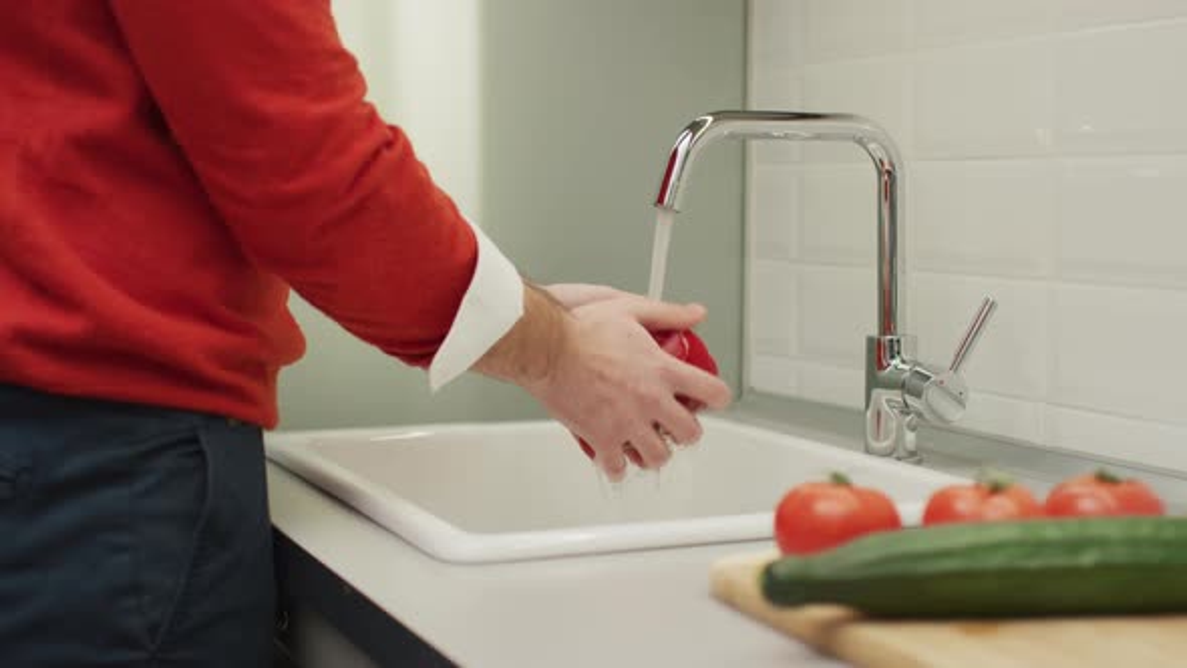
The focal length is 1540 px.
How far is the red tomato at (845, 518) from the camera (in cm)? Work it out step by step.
Edge pixels: (773, 533), (892, 500)
Physical size ≈ 7.2 cm
Size in pixels = √((892 − 773)² + (533 − 500)²) = 123 px
Depth = focal length × physical size ÷ size in pixels = 1540 × 7.2 ÷ 123 = 90.1 cm
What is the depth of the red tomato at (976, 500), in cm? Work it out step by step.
Edge pixels: (923, 511), (1042, 503)
Physical size ≈ 7.0 cm
Size in pixels = √((1042 − 923)² + (511 − 503)²) = 119 px
Depth = focal length × physical size ÷ size in pixels = 1540 × 7.0 ÷ 119 = 90.6 cm
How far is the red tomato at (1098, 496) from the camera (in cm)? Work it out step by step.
Edge pixels: (1045, 499), (1159, 496)
Physical size ≈ 6.7 cm
Size in pixels = √((1159 − 1045)² + (499 − 496)²) = 114 px
Depth = focal length × physical size ÷ size in pixels = 1540 × 6.7 ÷ 114 = 90.5 cm
